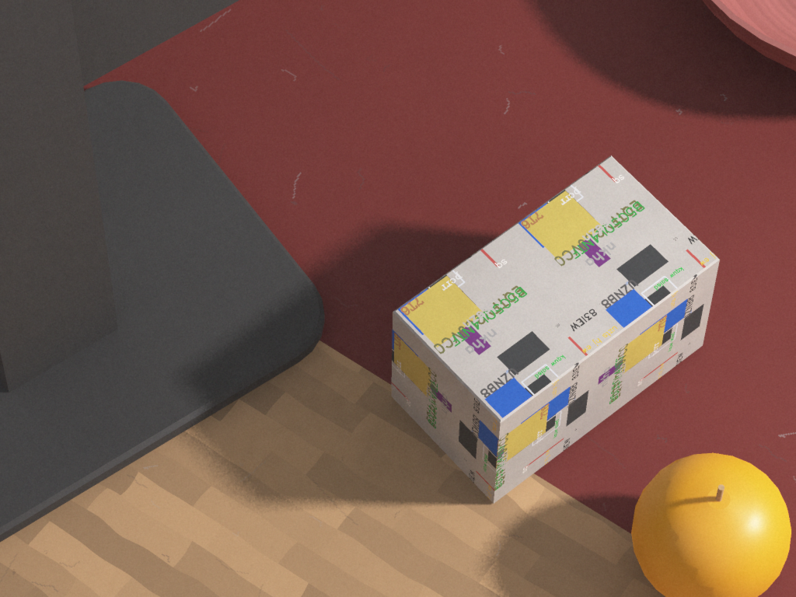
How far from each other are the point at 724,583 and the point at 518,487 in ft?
0.363

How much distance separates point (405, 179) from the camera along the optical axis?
131.5 cm

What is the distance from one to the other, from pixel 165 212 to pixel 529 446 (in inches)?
7.97

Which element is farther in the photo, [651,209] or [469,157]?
[469,157]

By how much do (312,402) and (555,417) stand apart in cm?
11.2

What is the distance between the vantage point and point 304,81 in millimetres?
1342

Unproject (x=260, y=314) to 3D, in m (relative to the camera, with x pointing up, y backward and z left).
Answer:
(-0.007, -1.265, 0.060)

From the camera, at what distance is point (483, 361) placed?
1.182 metres

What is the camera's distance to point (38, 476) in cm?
122.4

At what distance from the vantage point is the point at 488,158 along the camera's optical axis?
1.321 metres

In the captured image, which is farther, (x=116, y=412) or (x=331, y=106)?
(x=331, y=106)

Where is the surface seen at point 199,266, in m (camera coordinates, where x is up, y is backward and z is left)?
(0.014, -1.278, 0.087)

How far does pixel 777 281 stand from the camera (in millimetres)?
1289

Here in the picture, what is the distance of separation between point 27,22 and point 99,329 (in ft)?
0.751

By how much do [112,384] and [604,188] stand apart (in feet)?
0.739

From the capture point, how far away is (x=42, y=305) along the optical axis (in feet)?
3.960

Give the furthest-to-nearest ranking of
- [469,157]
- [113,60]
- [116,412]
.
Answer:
[469,157] > [116,412] > [113,60]

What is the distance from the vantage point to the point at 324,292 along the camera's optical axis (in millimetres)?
1284

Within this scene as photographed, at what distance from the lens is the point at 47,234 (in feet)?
3.832

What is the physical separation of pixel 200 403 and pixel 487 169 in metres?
0.178

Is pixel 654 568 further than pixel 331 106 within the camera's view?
No

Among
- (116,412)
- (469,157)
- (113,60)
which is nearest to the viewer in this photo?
(113,60)

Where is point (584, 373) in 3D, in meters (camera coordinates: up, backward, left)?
(-0.031, -1.194, -0.076)
